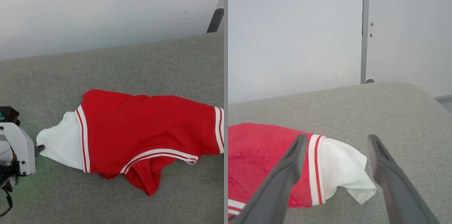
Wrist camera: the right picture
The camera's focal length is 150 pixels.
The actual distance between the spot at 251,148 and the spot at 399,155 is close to twenty-two centimetres.
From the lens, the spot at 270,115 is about thirty-five centimetres away.
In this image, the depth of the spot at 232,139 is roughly twenty-two centimetres.
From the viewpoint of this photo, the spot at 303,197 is nineteen centimetres away.
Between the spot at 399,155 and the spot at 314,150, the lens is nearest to the spot at 314,150.
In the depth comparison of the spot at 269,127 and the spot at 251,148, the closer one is the spot at 251,148.
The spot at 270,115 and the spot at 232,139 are fourteen centimetres apart.
